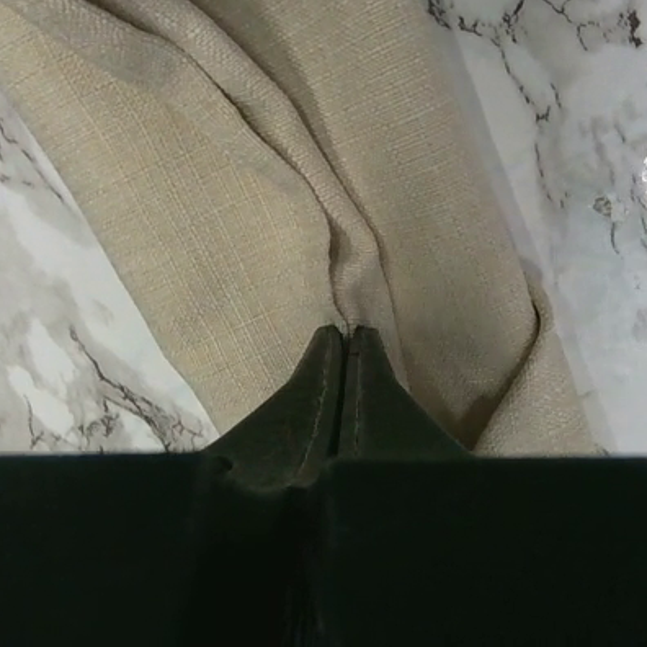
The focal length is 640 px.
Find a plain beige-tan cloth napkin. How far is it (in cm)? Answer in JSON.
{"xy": [203, 35], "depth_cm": 13.4}
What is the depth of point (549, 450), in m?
0.150
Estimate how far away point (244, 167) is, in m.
0.143
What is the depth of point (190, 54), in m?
0.136
